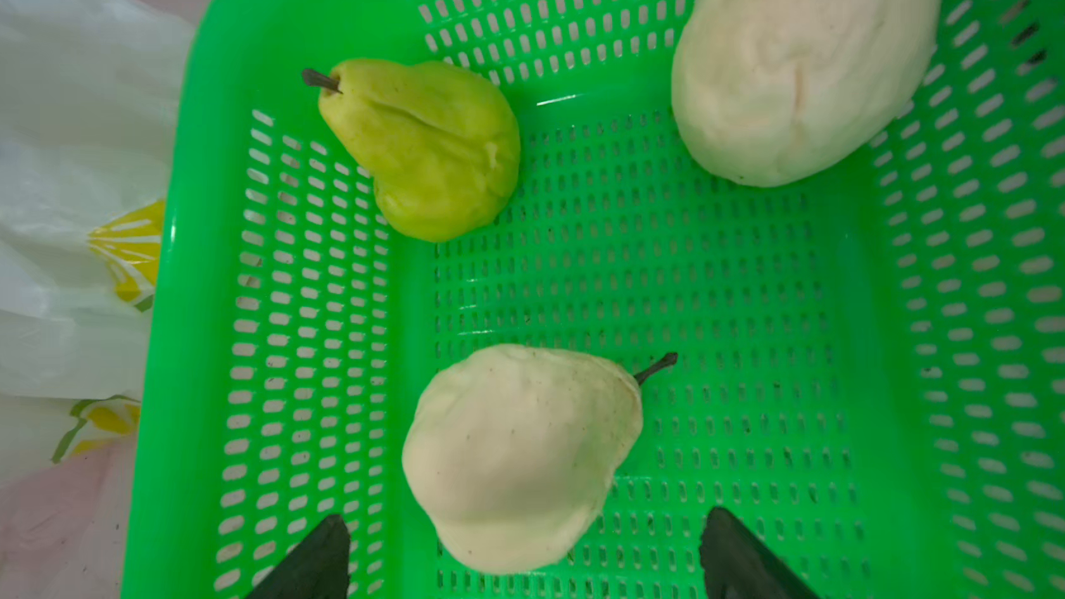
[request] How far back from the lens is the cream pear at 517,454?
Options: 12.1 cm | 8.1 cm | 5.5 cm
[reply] 12.1 cm
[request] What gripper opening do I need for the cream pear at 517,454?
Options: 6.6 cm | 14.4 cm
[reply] 6.6 cm
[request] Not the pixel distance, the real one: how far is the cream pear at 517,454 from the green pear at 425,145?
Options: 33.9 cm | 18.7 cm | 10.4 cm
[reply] 10.4 cm
